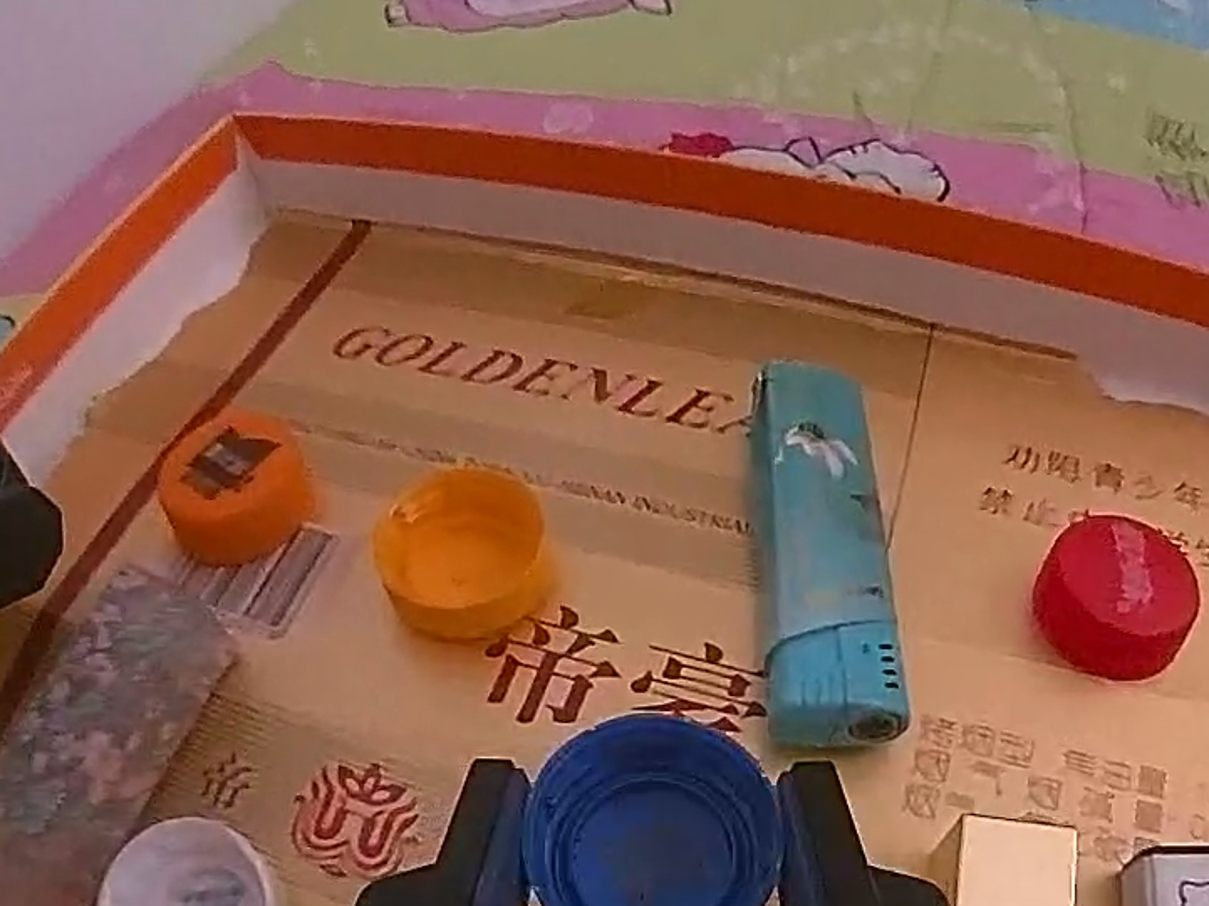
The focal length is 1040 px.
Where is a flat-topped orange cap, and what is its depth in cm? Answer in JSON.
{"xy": [237, 484], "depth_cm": 18.1}
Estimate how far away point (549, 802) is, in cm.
11.7
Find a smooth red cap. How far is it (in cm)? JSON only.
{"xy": [1117, 596], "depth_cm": 16.4}
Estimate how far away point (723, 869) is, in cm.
11.7
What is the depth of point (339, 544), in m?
0.19
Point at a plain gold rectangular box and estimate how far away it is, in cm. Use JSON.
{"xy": [1020, 895], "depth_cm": 13.0}
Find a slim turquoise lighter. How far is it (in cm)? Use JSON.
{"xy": [827, 559], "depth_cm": 17.0}
